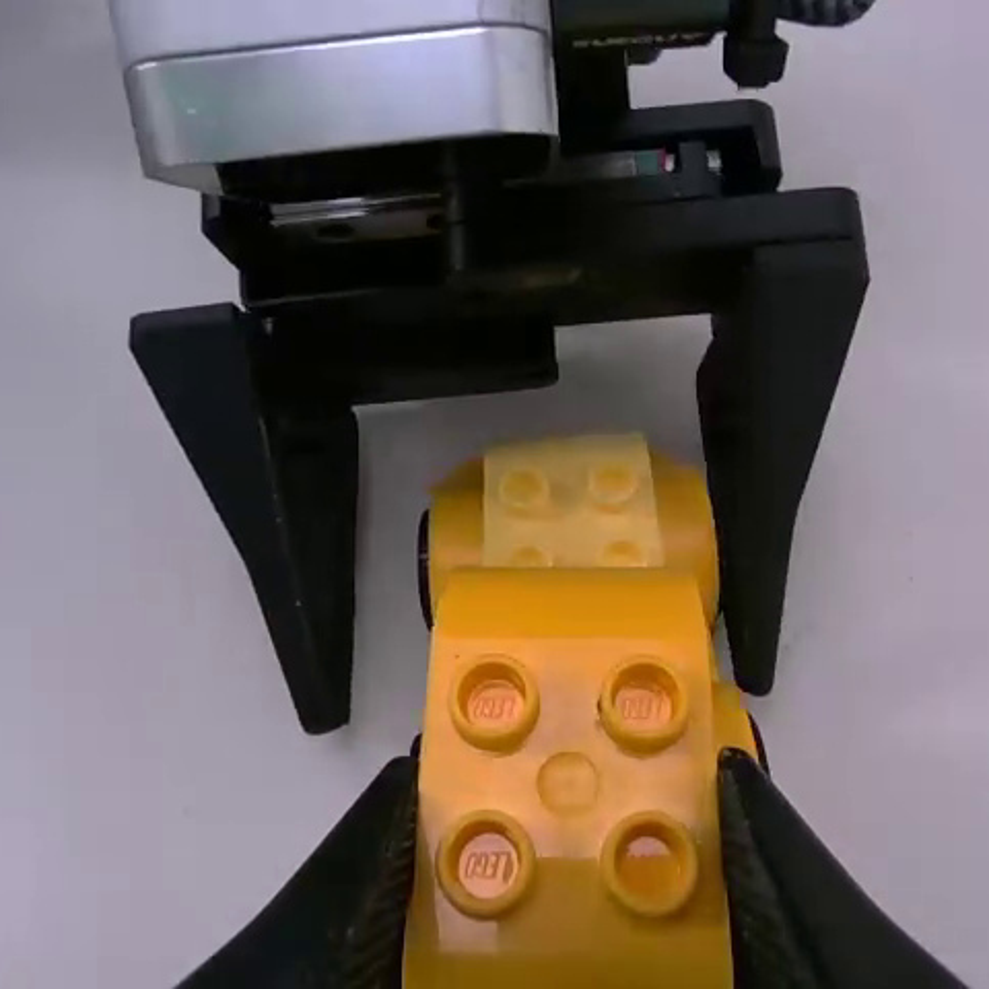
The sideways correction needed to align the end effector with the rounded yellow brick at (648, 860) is eight millimetres to the right.
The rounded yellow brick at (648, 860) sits eighty-one millimetres from the camera.
